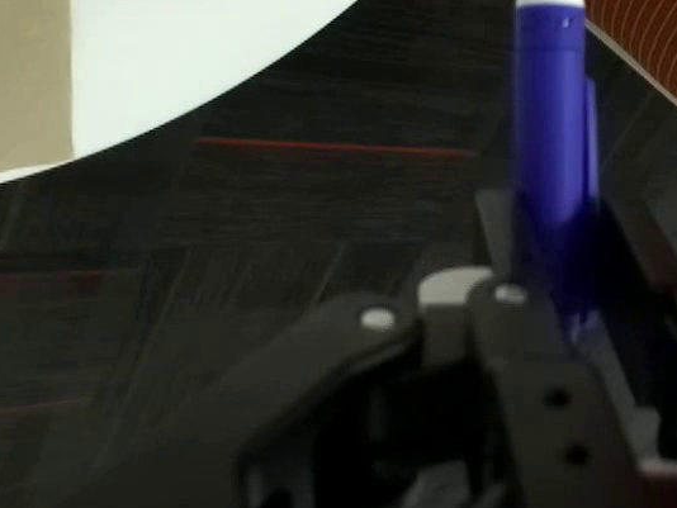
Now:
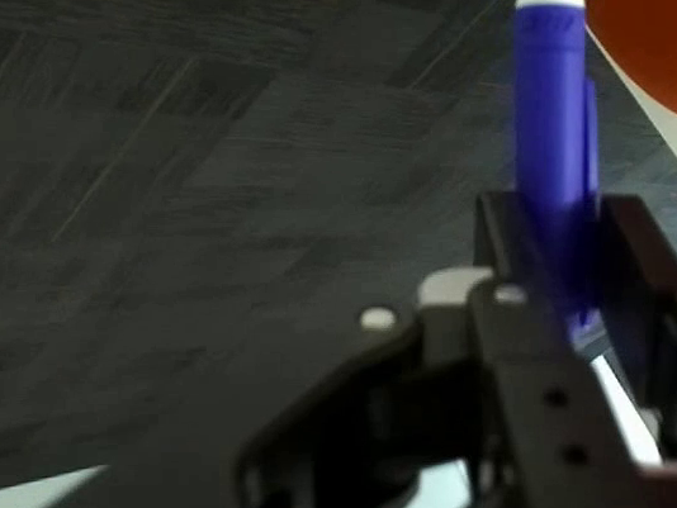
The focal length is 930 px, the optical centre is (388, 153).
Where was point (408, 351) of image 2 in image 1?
on the gripper
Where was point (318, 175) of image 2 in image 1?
hidden
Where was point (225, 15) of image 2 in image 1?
[367, 198]
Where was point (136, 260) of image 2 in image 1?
hidden
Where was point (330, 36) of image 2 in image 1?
[468, 200]
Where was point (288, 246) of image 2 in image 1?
hidden
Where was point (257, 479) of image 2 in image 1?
on the gripper
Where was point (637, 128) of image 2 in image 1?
out of view
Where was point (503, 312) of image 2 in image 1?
on the gripper
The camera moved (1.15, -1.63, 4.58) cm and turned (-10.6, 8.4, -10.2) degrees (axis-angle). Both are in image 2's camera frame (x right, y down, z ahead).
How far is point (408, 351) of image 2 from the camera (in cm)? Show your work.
Match in image 1: it moves with the camera, so can't triangulate
Estimated depth ≈ 11.6 cm
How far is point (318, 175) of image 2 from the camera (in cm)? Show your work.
Match in image 1: hidden, so can't triangulate
Estimated depth ≈ 213.7 cm
